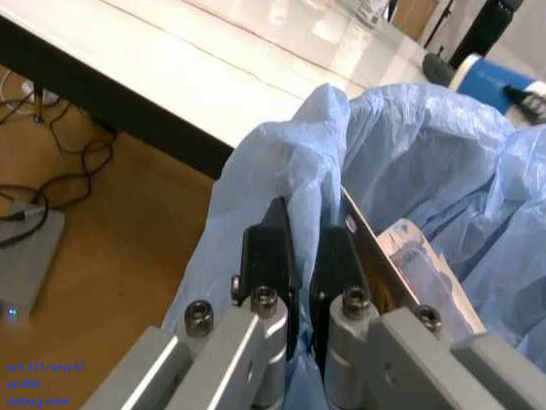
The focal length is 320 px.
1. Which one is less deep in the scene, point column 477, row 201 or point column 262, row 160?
Point column 262, row 160
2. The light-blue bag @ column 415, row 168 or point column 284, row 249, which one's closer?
Point column 284, row 249
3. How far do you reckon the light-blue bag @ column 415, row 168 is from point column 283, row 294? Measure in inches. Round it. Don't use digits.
Six inches
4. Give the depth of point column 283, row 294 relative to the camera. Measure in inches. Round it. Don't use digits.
Three inches
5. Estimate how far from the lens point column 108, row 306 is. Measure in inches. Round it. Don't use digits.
Thirty-seven inches
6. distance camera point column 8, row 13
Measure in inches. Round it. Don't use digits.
Nine inches
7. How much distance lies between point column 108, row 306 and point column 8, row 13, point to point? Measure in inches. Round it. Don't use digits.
Thirty-two inches
